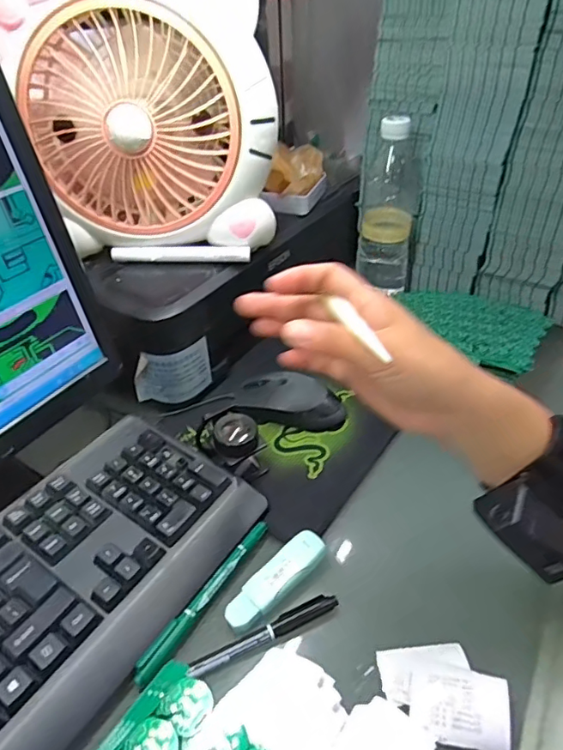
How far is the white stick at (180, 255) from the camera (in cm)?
53.1
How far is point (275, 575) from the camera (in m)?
0.366
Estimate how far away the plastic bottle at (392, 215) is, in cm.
65.5
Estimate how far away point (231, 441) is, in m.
0.440
